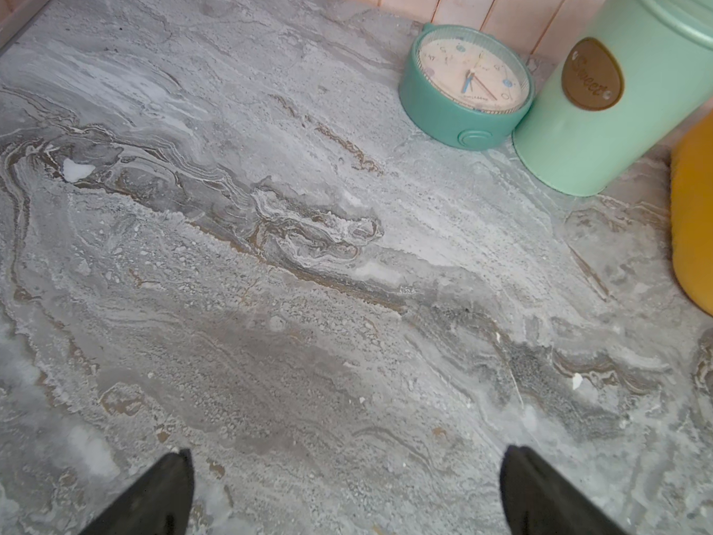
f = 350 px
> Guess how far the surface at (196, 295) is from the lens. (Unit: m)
Roughly 0.226 meters.
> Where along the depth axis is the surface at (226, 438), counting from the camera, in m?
Its depth is about 0.197 meters.
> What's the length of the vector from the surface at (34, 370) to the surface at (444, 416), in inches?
Estimated: 9.3 inches.
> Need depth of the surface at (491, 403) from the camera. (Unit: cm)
23.6 centimeters, roughly.
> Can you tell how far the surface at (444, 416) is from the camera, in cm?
Estimated at 22.7 centimeters.
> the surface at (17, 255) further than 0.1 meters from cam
yes
